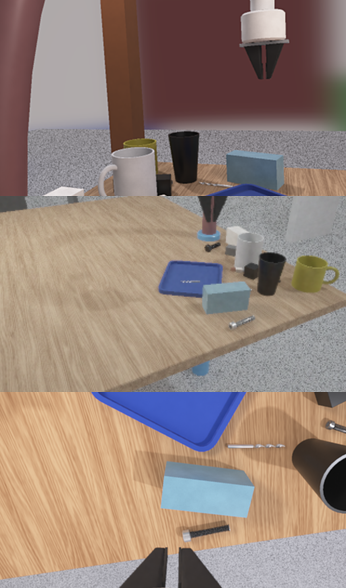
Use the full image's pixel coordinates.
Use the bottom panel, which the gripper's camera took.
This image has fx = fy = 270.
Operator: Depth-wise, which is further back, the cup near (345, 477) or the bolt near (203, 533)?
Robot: The bolt.
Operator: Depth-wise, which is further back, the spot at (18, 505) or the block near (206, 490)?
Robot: The spot at (18, 505).
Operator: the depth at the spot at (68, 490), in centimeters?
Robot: 39.6 cm.
